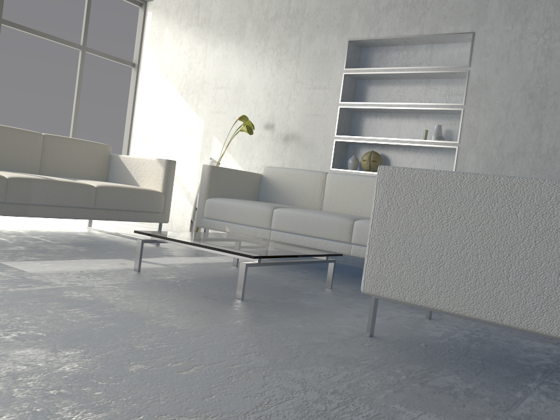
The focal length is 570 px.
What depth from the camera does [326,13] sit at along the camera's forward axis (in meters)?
4.44

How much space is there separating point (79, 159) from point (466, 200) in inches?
118

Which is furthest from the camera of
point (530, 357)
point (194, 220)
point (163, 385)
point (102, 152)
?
point (194, 220)

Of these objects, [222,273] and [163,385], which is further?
[222,273]

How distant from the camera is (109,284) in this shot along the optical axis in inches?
91.0

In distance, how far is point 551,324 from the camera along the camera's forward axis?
1.62 meters

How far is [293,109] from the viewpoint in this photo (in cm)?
457

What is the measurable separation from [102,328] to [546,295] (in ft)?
4.16

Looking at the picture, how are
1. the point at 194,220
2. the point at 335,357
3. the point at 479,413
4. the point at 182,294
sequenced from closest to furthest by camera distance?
the point at 479,413, the point at 335,357, the point at 182,294, the point at 194,220

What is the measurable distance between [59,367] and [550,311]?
130cm

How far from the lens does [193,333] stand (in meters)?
1.73

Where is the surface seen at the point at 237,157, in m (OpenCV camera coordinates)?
(-0.36, -0.44, 4.86)

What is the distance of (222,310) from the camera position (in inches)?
83.3

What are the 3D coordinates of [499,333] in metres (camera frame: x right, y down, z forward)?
(0.91, 0.51, 2.40)

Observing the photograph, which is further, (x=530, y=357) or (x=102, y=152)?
(x=102, y=152)

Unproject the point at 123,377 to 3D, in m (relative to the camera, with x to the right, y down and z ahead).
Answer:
(-0.35, 0.38, 1.27)

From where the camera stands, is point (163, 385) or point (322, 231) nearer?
point (163, 385)

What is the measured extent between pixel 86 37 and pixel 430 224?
5.37 metres

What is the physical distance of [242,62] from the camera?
489 cm

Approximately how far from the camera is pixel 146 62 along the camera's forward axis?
18.2ft

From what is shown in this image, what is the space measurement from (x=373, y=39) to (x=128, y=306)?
2.99m

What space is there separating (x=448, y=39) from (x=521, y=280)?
277 centimetres

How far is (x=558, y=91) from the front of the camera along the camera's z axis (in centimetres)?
351
